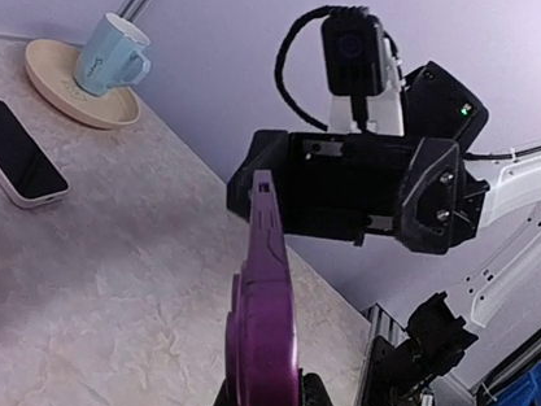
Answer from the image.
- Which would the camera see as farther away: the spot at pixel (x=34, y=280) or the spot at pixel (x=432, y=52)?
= spot at pixel (x=432, y=52)
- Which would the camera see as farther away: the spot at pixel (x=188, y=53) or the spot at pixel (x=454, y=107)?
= spot at pixel (x=188, y=53)
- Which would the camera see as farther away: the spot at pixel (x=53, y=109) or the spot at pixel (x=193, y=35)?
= spot at pixel (x=193, y=35)
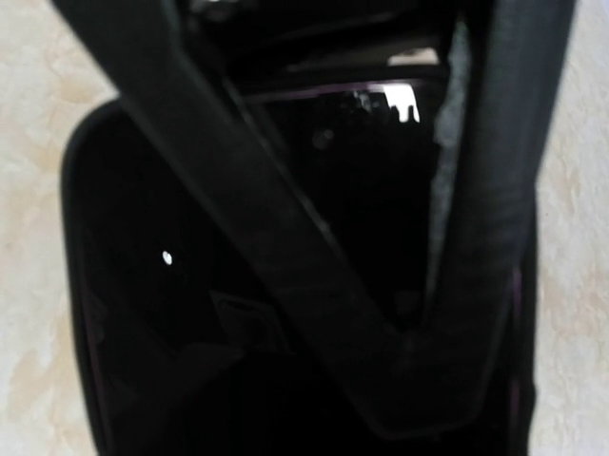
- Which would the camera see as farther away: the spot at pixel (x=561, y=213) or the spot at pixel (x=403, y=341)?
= spot at pixel (x=561, y=213)
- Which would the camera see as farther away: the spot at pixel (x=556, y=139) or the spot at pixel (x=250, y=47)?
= spot at pixel (x=556, y=139)
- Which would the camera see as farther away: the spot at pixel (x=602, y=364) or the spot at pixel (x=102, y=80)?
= spot at pixel (x=602, y=364)
